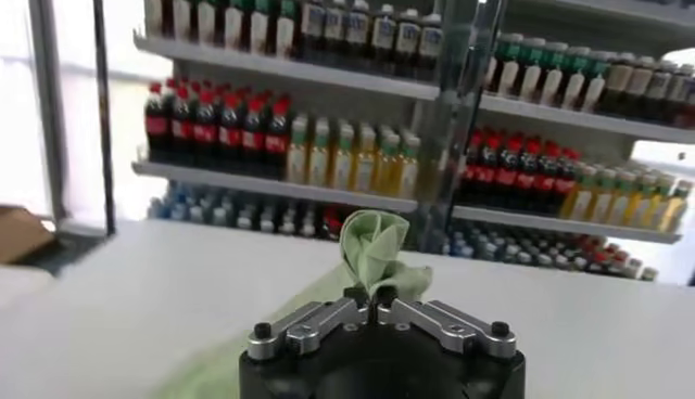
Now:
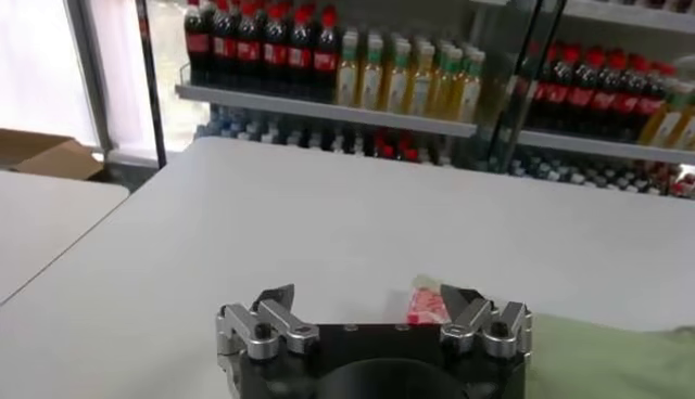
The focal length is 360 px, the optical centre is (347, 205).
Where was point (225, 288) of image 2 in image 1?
[127, 372]
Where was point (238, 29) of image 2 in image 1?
[196, 114]
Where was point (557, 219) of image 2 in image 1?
[461, 295]
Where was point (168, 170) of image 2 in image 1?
[99, 253]
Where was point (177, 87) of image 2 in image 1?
[134, 164]
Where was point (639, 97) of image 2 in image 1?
[554, 177]
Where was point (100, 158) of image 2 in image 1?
[51, 228]
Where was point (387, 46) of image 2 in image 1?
[333, 131]
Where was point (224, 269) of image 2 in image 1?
[130, 352]
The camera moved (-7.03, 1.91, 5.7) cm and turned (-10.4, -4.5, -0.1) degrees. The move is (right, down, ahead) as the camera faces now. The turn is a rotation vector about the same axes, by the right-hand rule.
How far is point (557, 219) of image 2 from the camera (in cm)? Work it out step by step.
Match in image 1: (461, 295)
Lens distortion: small
Corrected for the turn = (461, 295) rotated by (10.4, 4.5, 0.1) degrees = (489, 230)
Disparity in x = 489 - 557 = -68 px
Pixels from centre = 489 - 347 = 142 px
Depth = (focal length · move right - pixels from centre · move ahead) / disparity = (360 · (-7.03) - 142 · 5.7) / (-68) = (-2530.8 - 809.4) / (-68) = -3340.2 / (-68) = 49.1 cm
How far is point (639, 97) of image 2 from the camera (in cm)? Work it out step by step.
Match in image 1: (554, 177)
Lens distortion: small
Corrected for the turn = (554, 177) rotated by (10.4, 4.5, 0.1) degrees = (601, 107)
Disparity in x = 601 - 639 = -38 px
Pixels from centre = 601 - 347 = 254 px
Depth = (focal length · move right - pixels from centre · move ahead) / disparity = (360 · (-7.03) - 254 · 5.7) / (-38) = (-2530.8 - 1447.8) / (-38) = -3978.6 / (-38) = 104.7 cm
